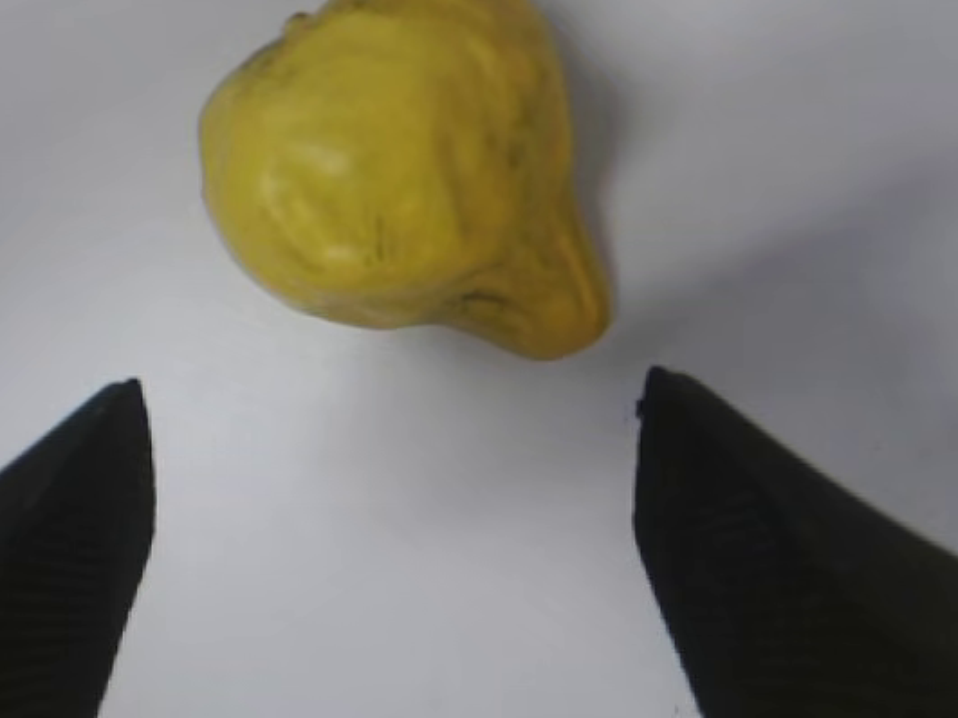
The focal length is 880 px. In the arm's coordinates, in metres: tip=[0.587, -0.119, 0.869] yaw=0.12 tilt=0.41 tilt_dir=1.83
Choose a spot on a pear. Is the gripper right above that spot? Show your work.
Pear: pixel (397, 150)
Where the gripper would land: (409, 350)
Error right in the picture ≈ 0.001 m
Error up in the picture ≈ 0.040 m
Picture right, in the arm's axes = (cos(yaw), sin(yaw)) = (cos(0.12), sin(0.12)) = (0.993, 0.120)
Picture up, in the arm's axes = (-sin(yaw), cos(yaw)) = (-0.120, 0.993)
Move = error right · picture right + error up · picture up = 0.001 · (0.993, 0.120) + 0.040 · (-0.120, 0.993) = (-0.004, 0.040) m
Goal = tip + move = (0.587, -0.119) + (-0.004, 0.040) = (0.583, -0.079) m
Distance to move = √((-0.004)² + 0.040²) = 0.040 m
Lined up (within 0.02 m)? 0.040 ≥ 0.02, so no
